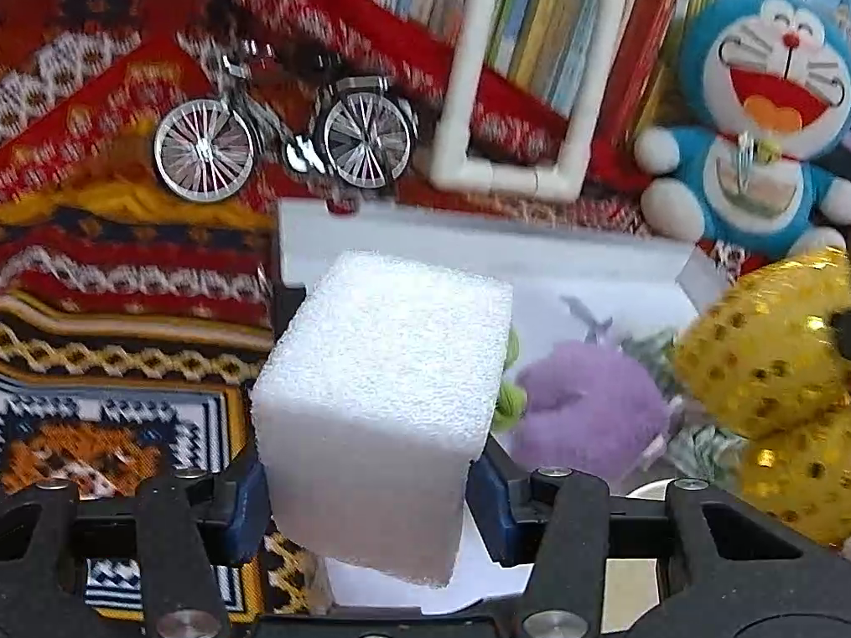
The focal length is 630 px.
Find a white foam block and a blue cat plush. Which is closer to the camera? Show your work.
White foam block: pixel (372, 399), depth ≈ 11.5 cm
Blue cat plush: pixel (768, 73), depth ≈ 41.1 cm
Depths: 11.5 < 41.1
Closer: white foam block
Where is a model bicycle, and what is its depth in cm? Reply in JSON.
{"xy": [359, 137], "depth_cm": 41.5}
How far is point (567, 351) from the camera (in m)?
0.28
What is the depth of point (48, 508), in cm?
8.2
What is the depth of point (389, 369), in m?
0.12
